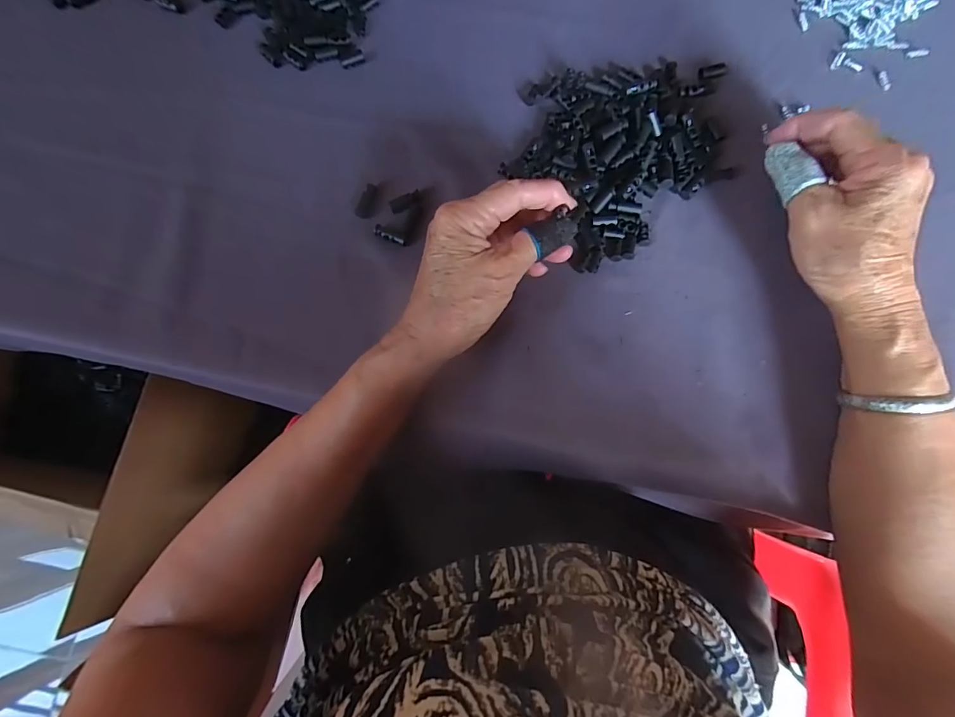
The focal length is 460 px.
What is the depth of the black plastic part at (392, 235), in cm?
33.1
